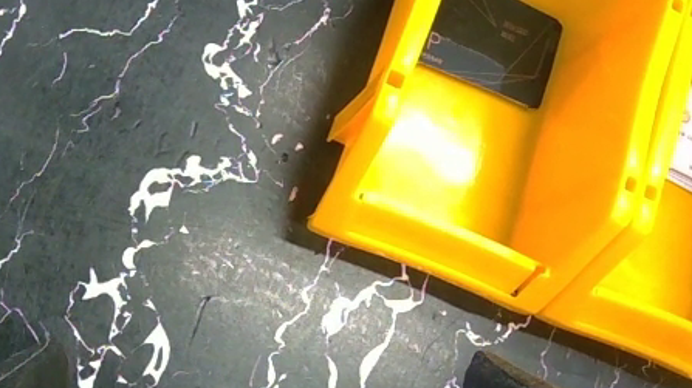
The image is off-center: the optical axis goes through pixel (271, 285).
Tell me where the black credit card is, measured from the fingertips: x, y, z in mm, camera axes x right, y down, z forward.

[118, -143, 202]

